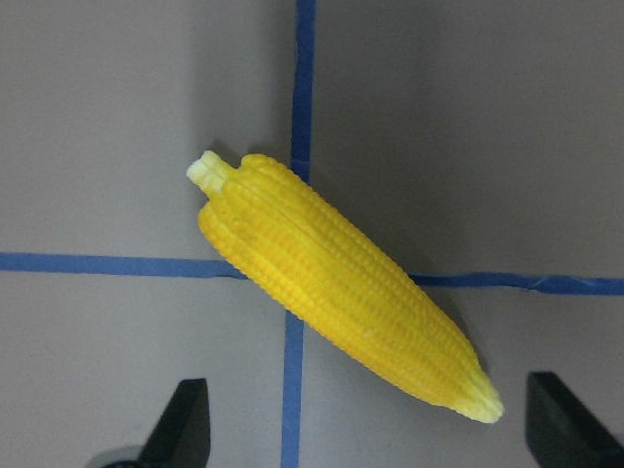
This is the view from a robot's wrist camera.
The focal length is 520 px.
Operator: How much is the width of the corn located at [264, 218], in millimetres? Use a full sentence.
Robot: The real width of the corn located at [264, 218] is roughly 48 mm.
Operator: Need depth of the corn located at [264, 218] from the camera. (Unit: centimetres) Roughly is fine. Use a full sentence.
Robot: The distance from the camera to the corn located at [264, 218] is 23 cm.
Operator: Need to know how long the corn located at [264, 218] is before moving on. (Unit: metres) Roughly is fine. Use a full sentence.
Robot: The span of the corn located at [264, 218] along its longest direction is 0.20 m.
